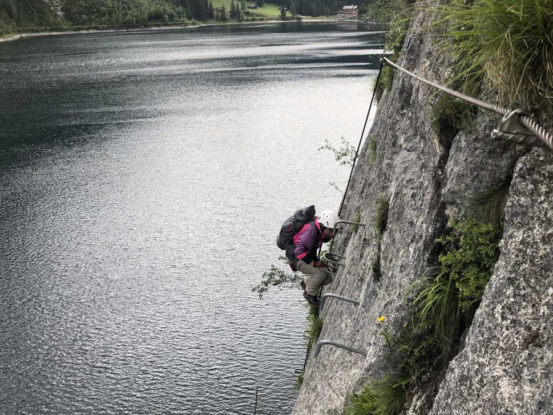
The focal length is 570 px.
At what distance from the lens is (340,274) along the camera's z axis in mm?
12220

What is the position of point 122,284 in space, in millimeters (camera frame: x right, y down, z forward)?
(-8146, 4077, 29852)

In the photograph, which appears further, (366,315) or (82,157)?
(82,157)

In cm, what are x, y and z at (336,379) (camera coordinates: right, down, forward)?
(88, 252, 824)

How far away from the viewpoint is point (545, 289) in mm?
3752

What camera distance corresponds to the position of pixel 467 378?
14.1ft

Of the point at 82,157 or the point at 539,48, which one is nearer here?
the point at 539,48

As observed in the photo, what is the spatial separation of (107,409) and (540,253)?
817 inches

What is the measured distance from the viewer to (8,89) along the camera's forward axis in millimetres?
76380

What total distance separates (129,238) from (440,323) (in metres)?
31.1

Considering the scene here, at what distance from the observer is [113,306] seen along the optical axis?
28.0 metres

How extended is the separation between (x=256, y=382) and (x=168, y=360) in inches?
162

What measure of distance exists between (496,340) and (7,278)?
31.3 m

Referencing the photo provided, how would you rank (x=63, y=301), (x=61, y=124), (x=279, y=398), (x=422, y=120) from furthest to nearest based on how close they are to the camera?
(x=61, y=124) → (x=63, y=301) → (x=279, y=398) → (x=422, y=120)

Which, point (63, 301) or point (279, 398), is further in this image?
point (63, 301)

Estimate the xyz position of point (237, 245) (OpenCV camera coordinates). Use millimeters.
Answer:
(-2335, 2271, 33519)

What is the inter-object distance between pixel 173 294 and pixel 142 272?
3.13m

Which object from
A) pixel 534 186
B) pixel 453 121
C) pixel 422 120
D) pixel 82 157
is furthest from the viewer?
pixel 82 157

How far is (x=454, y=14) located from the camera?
4796mm

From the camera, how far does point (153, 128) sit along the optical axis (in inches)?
2291

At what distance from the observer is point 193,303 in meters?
28.1

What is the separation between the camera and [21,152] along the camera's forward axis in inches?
2039

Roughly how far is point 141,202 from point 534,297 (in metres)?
38.3
